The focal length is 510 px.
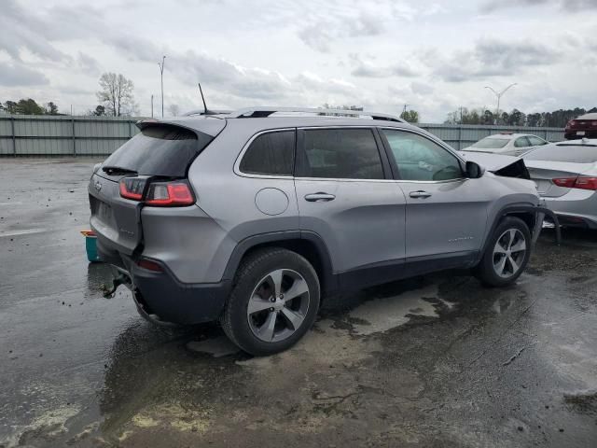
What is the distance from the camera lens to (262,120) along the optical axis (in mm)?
3818

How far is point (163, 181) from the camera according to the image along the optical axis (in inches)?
132

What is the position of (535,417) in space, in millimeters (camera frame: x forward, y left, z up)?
(3043, -1414, -1153)

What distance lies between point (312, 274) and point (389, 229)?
0.86m

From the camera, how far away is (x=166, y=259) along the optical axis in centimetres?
329

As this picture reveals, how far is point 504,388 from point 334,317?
1619mm

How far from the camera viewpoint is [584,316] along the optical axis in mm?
4691

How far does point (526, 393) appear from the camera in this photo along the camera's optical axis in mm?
3311

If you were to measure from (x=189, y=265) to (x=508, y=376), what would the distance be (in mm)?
2307

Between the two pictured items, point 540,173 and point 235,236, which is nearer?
point 235,236

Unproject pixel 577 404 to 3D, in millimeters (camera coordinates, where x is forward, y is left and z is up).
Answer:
(3205, -1753, -1133)

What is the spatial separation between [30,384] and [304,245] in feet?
6.83

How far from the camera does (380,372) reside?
3.56 metres

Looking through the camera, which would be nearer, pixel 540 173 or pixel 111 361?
pixel 111 361

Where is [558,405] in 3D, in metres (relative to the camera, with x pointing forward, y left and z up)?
(3.19, -1.62, -1.13)

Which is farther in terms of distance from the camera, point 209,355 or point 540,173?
point 540,173

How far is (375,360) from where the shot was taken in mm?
3734

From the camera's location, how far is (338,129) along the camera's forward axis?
416 centimetres

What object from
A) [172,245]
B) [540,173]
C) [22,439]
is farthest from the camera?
[540,173]

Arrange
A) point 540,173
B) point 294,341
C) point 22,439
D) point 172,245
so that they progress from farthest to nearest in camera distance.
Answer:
point 540,173
point 294,341
point 172,245
point 22,439

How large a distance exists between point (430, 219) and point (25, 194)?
36.3 feet

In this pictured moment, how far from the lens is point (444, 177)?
4.78m

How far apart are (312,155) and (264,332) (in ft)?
4.55
